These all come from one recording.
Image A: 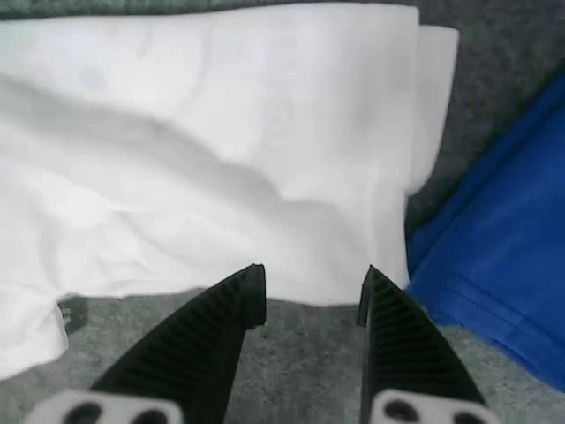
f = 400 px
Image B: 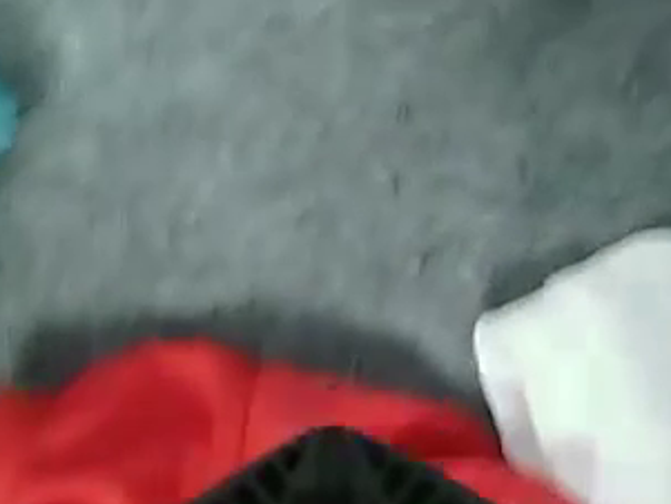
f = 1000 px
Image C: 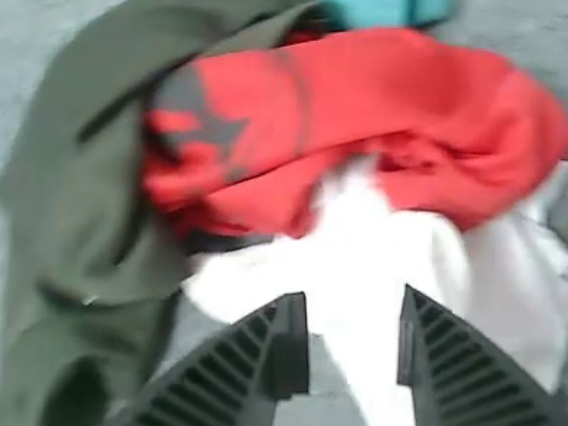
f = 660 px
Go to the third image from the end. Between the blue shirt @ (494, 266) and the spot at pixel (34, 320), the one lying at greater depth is the spot at pixel (34, 320).
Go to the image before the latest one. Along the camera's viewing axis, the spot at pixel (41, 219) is 10.2 inches out.
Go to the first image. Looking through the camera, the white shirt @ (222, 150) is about 7.5 inches away.
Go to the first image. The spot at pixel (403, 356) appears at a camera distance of 3.5 inches.
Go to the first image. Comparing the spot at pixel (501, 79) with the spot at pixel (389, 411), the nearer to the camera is the spot at pixel (389, 411).
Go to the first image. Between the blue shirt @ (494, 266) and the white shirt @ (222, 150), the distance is 5.4 inches.
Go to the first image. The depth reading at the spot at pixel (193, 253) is 8.3 inches.
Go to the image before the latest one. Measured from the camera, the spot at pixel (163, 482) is 8.4 inches away.
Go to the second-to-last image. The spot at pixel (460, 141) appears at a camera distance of 9.5 inches.
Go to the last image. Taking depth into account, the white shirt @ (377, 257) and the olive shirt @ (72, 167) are 5.2 inches apart.
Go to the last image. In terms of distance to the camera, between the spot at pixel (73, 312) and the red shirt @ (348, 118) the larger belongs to the spot at pixel (73, 312).
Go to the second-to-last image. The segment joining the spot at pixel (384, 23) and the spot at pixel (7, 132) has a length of 3.6 inches.
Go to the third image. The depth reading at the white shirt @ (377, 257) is 9.1 inches.
